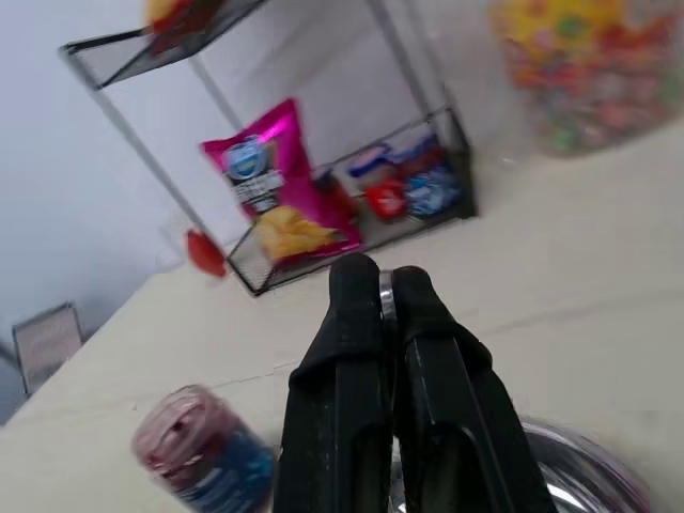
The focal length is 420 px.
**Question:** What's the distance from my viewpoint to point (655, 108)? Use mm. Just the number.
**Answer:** 375

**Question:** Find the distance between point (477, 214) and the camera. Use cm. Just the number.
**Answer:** 43.2

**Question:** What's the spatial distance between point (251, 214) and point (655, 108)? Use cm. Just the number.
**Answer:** 42.2

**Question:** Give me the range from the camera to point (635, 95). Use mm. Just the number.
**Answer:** 371

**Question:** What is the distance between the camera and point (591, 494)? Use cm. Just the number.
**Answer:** 15.6

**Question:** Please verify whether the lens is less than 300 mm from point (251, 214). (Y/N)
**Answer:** N.

